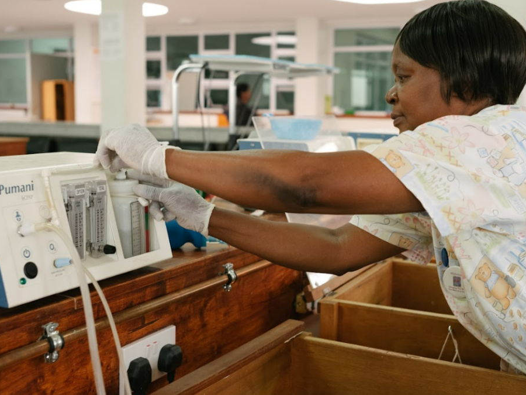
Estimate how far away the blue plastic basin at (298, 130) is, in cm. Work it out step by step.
Endpoints: (270, 127), (320, 129)
True span ≈ 17.0 cm
Span in pixels = √((320 − 270)² + (129 − 127)²) = 50 px
Focal length ≈ 610 px
Distance from the camera = focal length × true span / span in pixels = 610 × 17.0 / 50 = 207.4 cm
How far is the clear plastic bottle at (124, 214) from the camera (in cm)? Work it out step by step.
Endpoints: (120, 170), (139, 254)
True span ≈ 14.4 cm
Span in pixels = √((139 − 120)² + (254 − 170)²) = 86 px
Distance from the camera = focal length × true span / span in pixels = 610 × 14.4 / 86 = 102.1 cm
